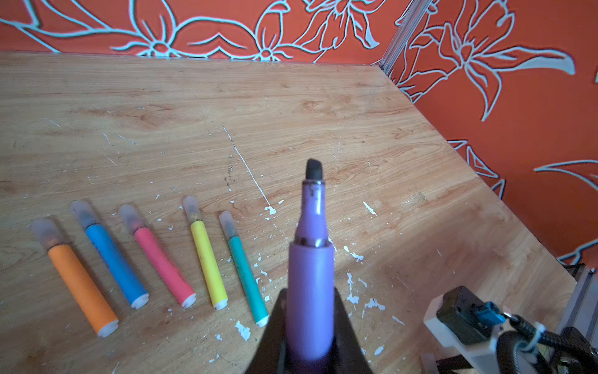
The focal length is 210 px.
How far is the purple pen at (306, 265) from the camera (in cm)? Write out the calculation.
Physical size: about 1.4 cm
Edges: (288, 265), (333, 265)
Size in the image = 333 - 288 = 45 px
Distance from the camera = focal length * physical size / size in the image = 210 * 1.4 / 45 = 6.5 cm
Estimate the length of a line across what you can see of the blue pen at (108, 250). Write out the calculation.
Physical size: about 13.8 cm
Edges: (77, 200), (143, 305)
Size in the image = sqrt((143 - 77)^2 + (305 - 200)^2) = 124 px
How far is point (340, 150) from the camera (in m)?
0.432
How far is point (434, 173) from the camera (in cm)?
48.5
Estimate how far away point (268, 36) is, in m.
0.515
